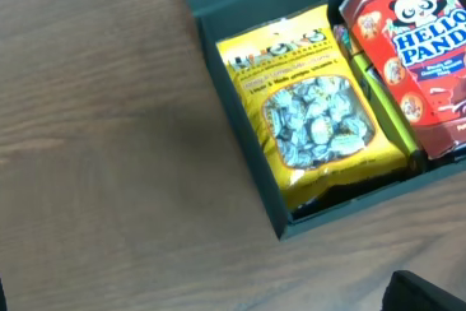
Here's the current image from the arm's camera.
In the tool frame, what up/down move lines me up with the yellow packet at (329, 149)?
0.074 m down.
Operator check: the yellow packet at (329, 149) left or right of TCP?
Right.
